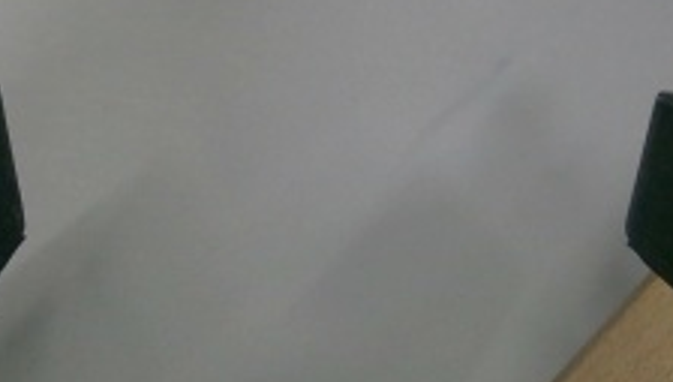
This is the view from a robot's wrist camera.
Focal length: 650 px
Tell me which of pixel 199,251 and pixel 647,257 sits nearer to the lens.
Options: pixel 199,251 | pixel 647,257
Answer: pixel 647,257
Camera-to-pixel 166,362 range?
Options: 11 centimetres | 7 centimetres
Answer: 11 centimetres
I'd like the distance from the camera to pixel 85,344.
Options: 25 centimetres | 37 centimetres | 11 centimetres | 16 centimetres
Answer: 11 centimetres
What is the distance between the camera and pixel 178,317?
Options: 6 centimetres | 19 centimetres | 11 centimetres | 32 centimetres
Answer: 11 centimetres
Estimate the camera's range to pixel 334,163.
Options: 94 centimetres | 24 centimetres | 12 centimetres | 48 centimetres
Answer: 12 centimetres
how far between pixel 199,251 and pixel 178,317
Report lengths in centimetres. Round it.
Answer: 1 centimetre
How much distance separates the camera from pixel 530,263?
Options: 25 centimetres | 50 centimetres | 6 centimetres | 12 centimetres
Answer: 12 centimetres
